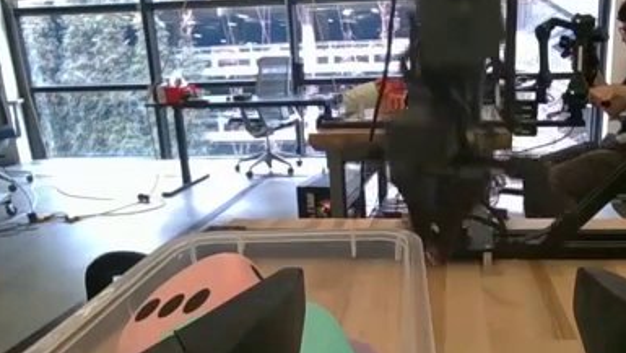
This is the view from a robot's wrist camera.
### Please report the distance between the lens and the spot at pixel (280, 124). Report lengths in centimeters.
About 439.9 cm.

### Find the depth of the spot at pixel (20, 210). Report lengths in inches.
About 167.0 in.

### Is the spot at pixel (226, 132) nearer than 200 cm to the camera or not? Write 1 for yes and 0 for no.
0

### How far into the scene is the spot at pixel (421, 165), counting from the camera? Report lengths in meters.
About 0.415 m.

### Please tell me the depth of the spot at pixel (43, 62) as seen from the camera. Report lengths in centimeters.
About 493.9 cm.

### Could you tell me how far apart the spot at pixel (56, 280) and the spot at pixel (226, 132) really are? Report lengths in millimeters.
About 1931 mm.

